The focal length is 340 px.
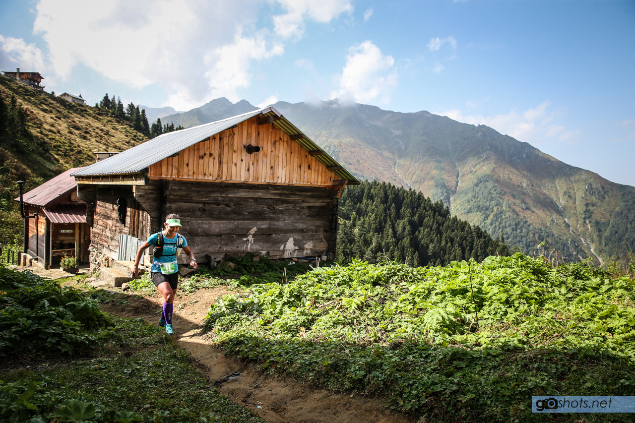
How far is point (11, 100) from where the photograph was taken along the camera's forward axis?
4669cm

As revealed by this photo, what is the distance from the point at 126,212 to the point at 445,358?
1138cm

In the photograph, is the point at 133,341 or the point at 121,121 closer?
the point at 133,341

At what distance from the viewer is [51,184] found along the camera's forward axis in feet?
69.7

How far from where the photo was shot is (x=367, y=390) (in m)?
3.92

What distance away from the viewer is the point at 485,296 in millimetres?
5379

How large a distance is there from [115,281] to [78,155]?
49.9 metres

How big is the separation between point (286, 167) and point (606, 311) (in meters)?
9.29

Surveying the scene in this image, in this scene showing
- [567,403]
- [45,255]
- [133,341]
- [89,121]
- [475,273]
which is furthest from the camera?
[89,121]

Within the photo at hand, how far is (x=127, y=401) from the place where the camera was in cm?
315

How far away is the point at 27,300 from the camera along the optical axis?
4633 mm

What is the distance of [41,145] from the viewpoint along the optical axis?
45.1 metres

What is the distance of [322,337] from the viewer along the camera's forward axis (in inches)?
208

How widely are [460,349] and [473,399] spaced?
78 cm

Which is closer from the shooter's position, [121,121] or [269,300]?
[269,300]

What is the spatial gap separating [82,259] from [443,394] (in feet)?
70.5

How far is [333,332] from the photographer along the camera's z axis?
17.6 feet

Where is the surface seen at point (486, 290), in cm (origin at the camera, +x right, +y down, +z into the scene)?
(273, 128, 549)

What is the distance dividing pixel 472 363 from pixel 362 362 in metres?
1.25

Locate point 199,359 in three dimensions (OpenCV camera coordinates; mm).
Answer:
(-1833, 2290, 5289)

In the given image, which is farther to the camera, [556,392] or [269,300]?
[269,300]

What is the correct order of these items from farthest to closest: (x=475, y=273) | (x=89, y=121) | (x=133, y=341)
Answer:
(x=89, y=121)
(x=475, y=273)
(x=133, y=341)

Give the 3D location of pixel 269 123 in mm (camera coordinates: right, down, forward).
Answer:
(-1574, -2887, 11227)
